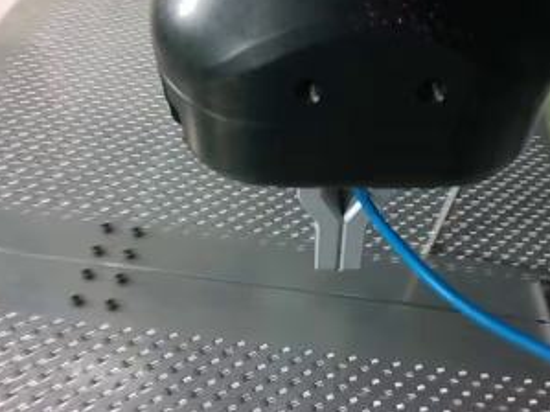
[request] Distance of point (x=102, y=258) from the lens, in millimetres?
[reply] 545
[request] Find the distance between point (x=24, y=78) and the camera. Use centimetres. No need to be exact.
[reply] 74
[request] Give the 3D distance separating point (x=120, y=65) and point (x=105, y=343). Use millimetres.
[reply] 438
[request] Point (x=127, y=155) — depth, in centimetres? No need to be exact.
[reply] 66
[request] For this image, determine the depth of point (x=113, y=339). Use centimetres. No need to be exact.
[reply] 49
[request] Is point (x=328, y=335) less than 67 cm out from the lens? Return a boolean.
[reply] true
